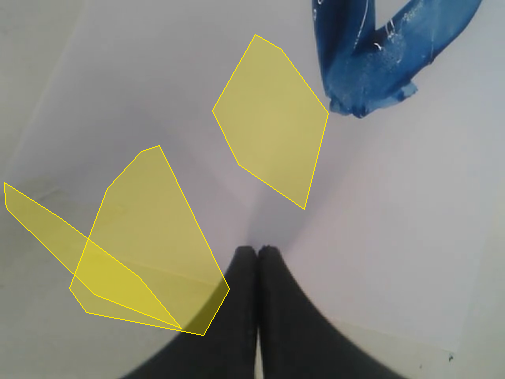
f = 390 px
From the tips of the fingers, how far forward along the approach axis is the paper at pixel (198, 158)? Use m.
Looks like 0.013 m.
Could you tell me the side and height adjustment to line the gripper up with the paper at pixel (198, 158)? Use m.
0.018 m left and 0.034 m up, then it's aligned.
